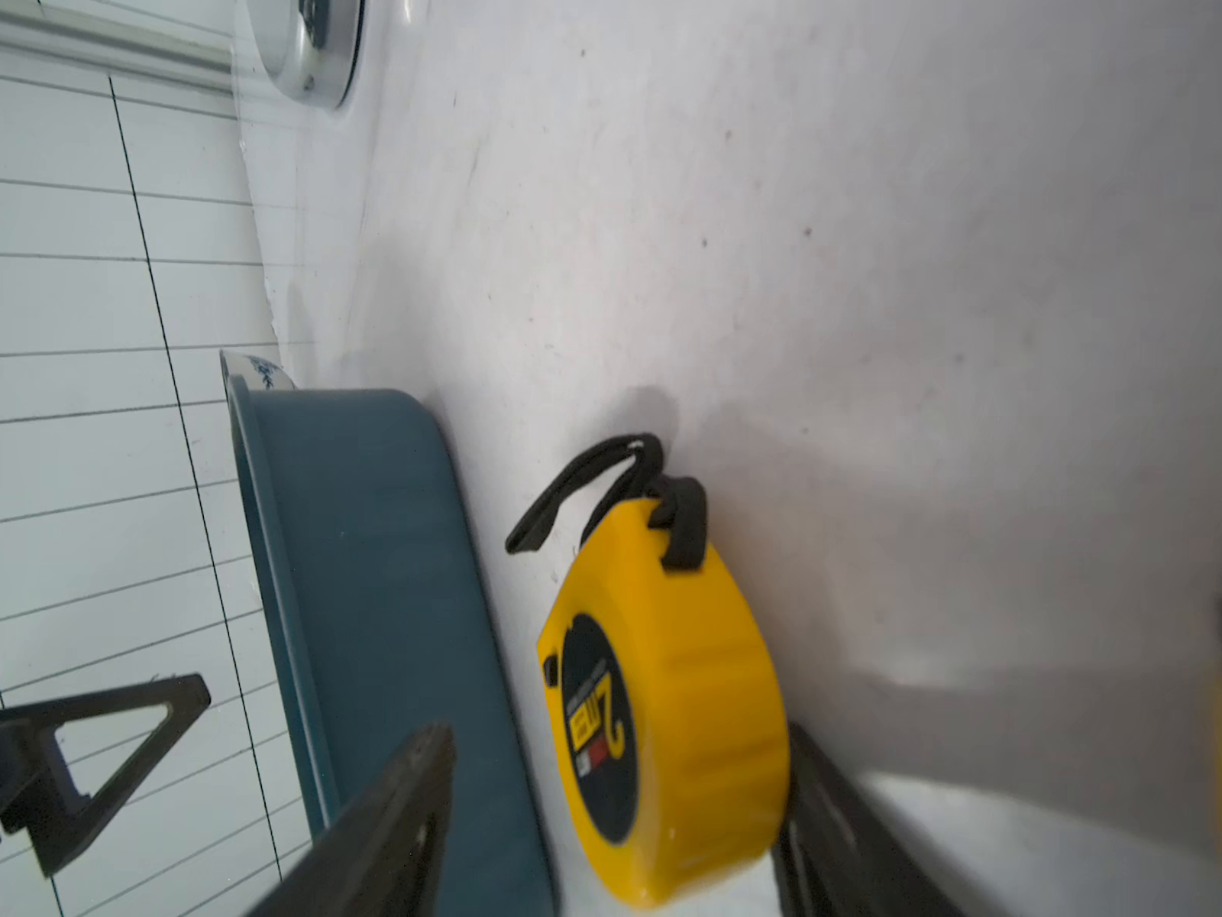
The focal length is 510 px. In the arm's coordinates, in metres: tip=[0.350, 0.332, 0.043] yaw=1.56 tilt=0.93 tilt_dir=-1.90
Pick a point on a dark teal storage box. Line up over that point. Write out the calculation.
Dark teal storage box: at (370, 556)
Going straight down, the gripper lands at: (611, 752)
Gap right in the picture ≈ -0.106 m
Gap up in the picture ≈ 0.005 m
Picture right, in the arm's axes = (cos(yaw), sin(yaw)) = (cos(1.56), sin(1.56)) = (0.011, 1.000)
Picture up, in the arm's axes = (-sin(yaw), cos(yaw)) = (-1.000, 0.011)
Move = gap right × picture right + gap up × picture up = -0.106 × (0.011, 1.000) + 0.005 × (-1.000, 0.011) = (-0.006, -0.106) m
Target = tip + move = (0.350, 0.332) + (-0.006, -0.106) = (0.344, 0.226) m
Length of the move = √((-0.006)² + (-0.106)²) = 0.106 m
Lined up before moving (within 0.02 m)? 0.106 ≥ 0.02, so no
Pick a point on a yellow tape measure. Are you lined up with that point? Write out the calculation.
Yellow tape measure: at (671, 690)
Going straight down, the gripper lands at: (611, 752)
Gap right in the picture ≈ 0.016 m
Gap up in the picture ≈ 0.021 m
Picture right, in the arm's axes = (cos(yaw), sin(yaw)) = (cos(1.56), sin(1.56)) = (0.011, 1.000)
Picture up, in the arm's axes = (-sin(yaw), cos(yaw)) = (-1.000, 0.011)
Move = gap right × picture right + gap up × picture up = 0.016 × (0.011, 1.000) + 0.021 × (-1.000, 0.011) = (-0.021, 0.016) m
Target = tip + move = (0.350, 0.332) + (-0.021, 0.016) = (0.329, 0.348) m
Length of the move = √((-0.021)² + 0.016²) = 0.026 m
Lined up (within 0.02 m)? 0.026 ≥ 0.02, so no
